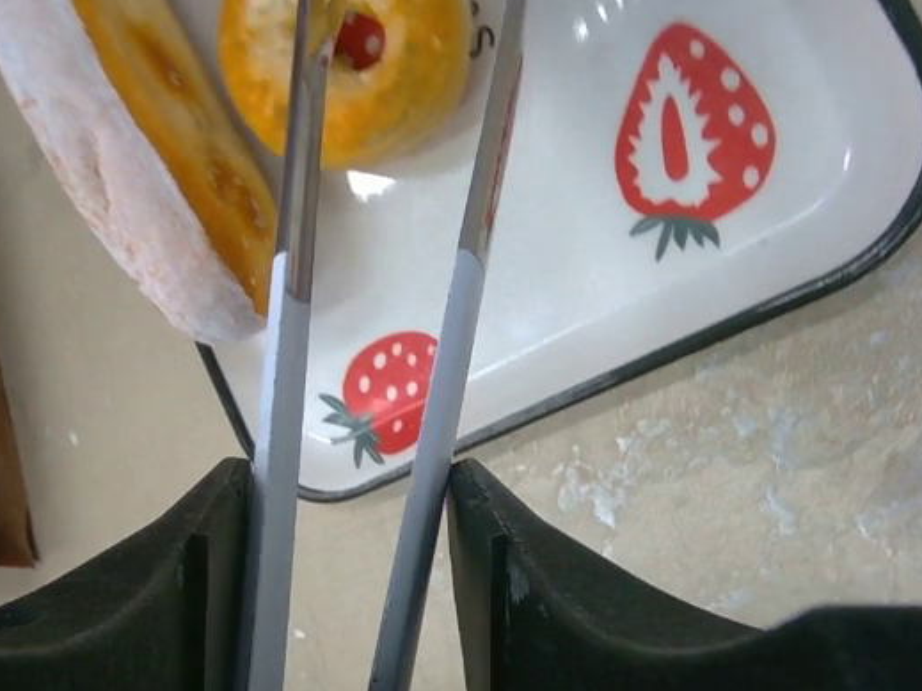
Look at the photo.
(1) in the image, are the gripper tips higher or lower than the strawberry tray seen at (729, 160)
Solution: lower
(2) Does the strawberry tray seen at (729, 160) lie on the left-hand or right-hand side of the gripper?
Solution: right
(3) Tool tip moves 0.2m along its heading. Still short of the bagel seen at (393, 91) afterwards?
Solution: no
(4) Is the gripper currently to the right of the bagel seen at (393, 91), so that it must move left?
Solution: no
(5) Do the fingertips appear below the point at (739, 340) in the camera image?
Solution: yes
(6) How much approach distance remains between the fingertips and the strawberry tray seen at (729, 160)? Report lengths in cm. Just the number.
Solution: 11.7
